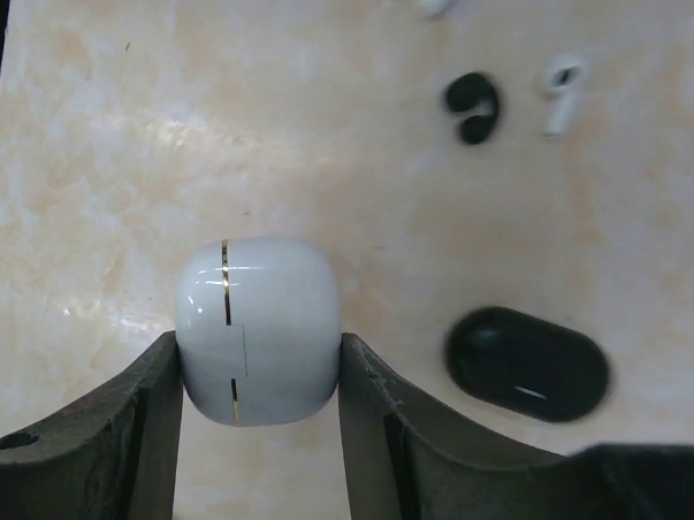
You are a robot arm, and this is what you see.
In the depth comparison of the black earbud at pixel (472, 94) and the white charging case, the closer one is the white charging case.
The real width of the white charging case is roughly 4.3 cm.
